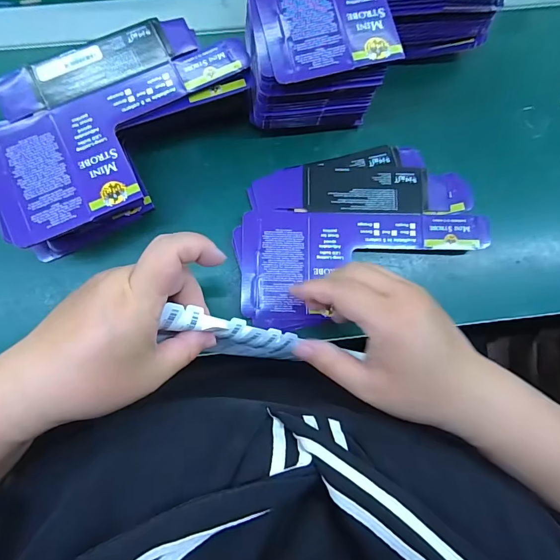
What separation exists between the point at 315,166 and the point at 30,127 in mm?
233

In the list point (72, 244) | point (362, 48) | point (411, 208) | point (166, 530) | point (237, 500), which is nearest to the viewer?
point (166, 530)

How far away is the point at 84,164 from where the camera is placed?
0.27m

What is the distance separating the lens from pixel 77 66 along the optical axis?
28.3 centimetres

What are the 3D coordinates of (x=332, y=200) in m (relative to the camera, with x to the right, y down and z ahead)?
(0.044, -0.071, 0.350)

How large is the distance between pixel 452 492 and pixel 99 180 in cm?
29.8

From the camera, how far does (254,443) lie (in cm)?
20.9

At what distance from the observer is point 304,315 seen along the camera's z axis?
0.33 metres

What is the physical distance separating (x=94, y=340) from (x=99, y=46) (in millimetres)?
241

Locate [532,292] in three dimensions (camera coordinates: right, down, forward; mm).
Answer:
(225, 12, 376)

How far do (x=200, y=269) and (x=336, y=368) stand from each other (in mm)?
149

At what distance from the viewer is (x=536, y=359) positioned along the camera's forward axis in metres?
0.71

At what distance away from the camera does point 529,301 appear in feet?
1.23

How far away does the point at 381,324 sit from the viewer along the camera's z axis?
243 millimetres

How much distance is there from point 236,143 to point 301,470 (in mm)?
276

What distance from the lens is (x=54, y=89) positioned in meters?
0.28

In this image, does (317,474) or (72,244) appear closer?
(317,474)

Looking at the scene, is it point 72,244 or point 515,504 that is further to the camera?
point 72,244

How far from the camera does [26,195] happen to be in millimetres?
257

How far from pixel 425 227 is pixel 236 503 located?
0.27m

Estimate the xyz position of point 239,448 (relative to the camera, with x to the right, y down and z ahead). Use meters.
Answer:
(-0.023, 0.090, 0.202)

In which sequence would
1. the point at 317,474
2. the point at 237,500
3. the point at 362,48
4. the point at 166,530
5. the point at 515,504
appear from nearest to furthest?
the point at 166,530
the point at 237,500
the point at 317,474
the point at 515,504
the point at 362,48

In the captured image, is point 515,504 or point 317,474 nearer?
point 317,474
